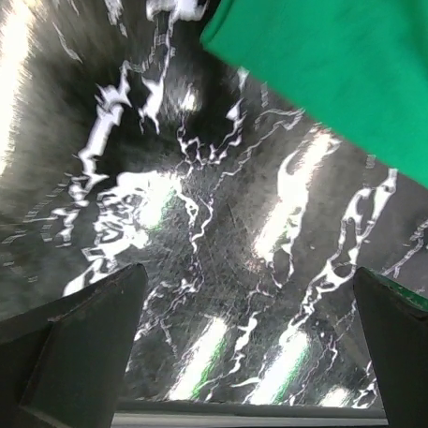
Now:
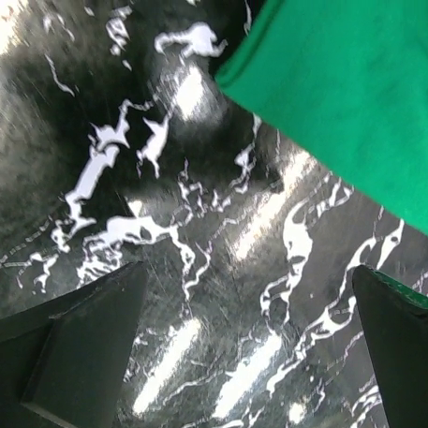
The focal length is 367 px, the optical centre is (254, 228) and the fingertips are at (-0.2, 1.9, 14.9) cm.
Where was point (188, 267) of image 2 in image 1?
[193, 219]
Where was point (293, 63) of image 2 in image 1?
[267, 16]
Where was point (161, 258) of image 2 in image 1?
[168, 210]
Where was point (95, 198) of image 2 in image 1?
[105, 154]
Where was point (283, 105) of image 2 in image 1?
[261, 56]
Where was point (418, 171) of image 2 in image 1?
[398, 115]
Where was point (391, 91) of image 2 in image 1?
[362, 38]
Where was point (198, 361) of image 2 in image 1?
[211, 315]
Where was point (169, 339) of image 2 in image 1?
[181, 292]
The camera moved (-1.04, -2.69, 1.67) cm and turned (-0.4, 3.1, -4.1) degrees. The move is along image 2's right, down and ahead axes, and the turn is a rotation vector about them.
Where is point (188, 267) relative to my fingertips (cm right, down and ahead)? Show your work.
In image 1: (193, 219)
Lens distortion: small
With the camera's turn undone = (193, 219) rotated by (0.4, -3.1, 4.1) degrees = (173, 211)
Parallax in y = 211 - 267 = -56 px
Pixels from centre = 211 - 228 = -17 px
Depth = (focal length · move down - pixels from centre · move ahead) / parallax = (367 · (-2.69) - (-17) · 1.67) / (-56) = (-987.23 - (-28.39)) / (-56) = -958.84 / (-56) = 17.1 cm
Right of the camera = (x - centre x) · depth / focal length = (188 - 254) · 17.1 / 367 = -3.1 cm
Down from the camera = (y - centre y) · depth / focal length = (267 - 228) · 17.1 / 367 = 1.8 cm
Offset = (right, down, depth) - fingertips = (-3.1, 1.8, 17.1) - (-0.2, 1.9, 14.9) = (-2.9, -0.1, 2.2) cm
Between the fingers? maybe
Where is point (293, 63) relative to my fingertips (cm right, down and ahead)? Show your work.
In image 1: (267, 16)
Lens distortion: small
With the camera's turn undone = (267, 16) rotated by (0.4, -3.1, 4.1) degrees = (262, 14)
Parallax in y = 14 - 63 = -49 px
Pixels from centre = 14 - 228 = -214 px
Depth = (focal length · move down - pixels from centre · move ahead) / parallax = (367 · (-2.69) - (-214) · 1.67) / (-49) = (-987.23 - (-357.38)) / (-49) = -629.85 / (-49) = 12.9 cm
Right of the camera = (x - centre x) · depth / focal length = (293 - 254) · 12.9 / 367 = 1.4 cm
Down from the camera = (y - centre y) · depth / focal length = (63 - 228) · 12.9 / 367 = -5.8 cm
Offset = (right, down, depth) - fingertips = (1.4, -5.8, 12.9) - (-0.2, 1.9, 14.9) = (1.6, -7.7, -2.0) cm
Between the fingers? no
